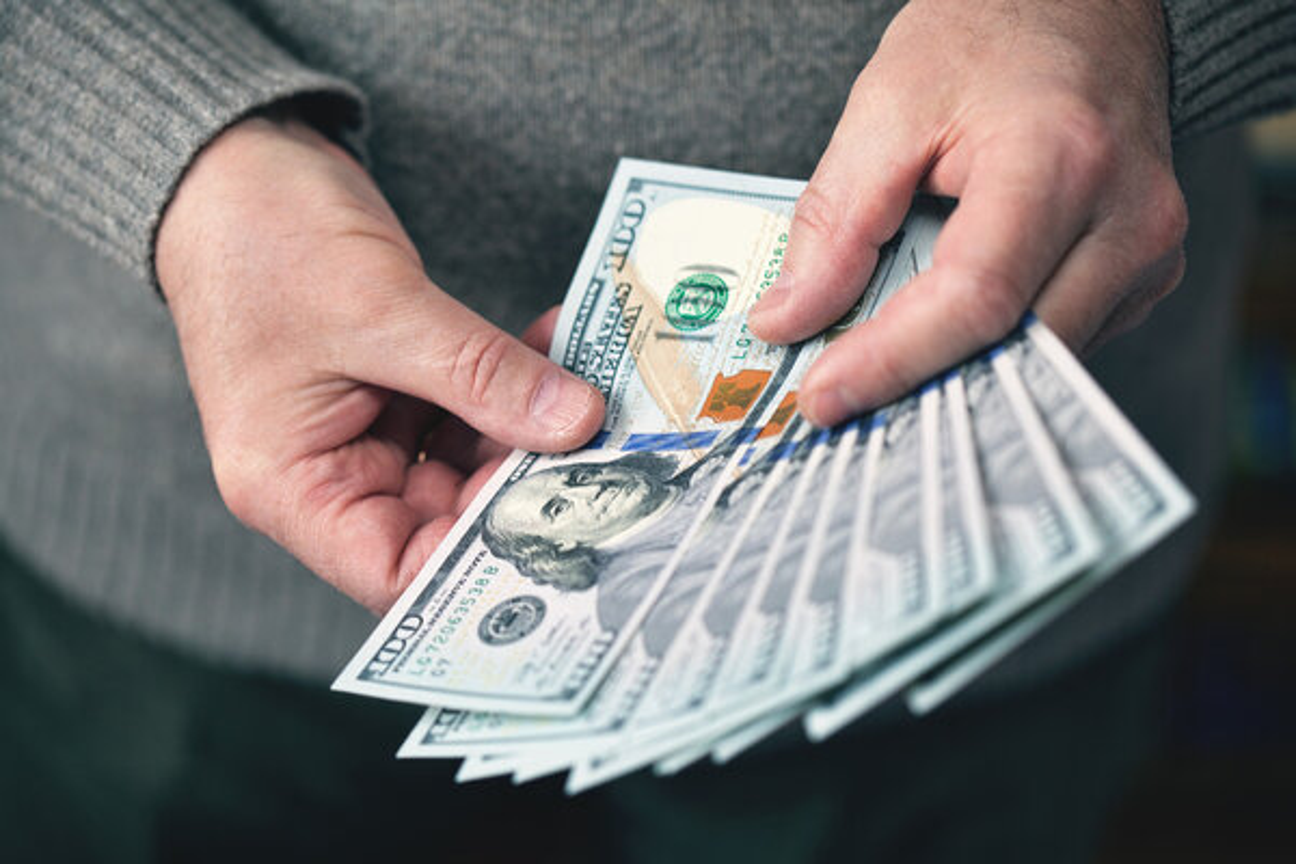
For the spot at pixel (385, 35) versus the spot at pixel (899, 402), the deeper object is the spot at pixel (385, 35).
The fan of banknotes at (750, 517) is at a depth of 38.1 centimeters.
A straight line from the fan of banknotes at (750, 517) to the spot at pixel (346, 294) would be 13.0 centimeters long.
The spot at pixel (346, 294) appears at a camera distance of 39.8 centimeters.
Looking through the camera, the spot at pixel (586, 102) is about 45.0 centimeters away.
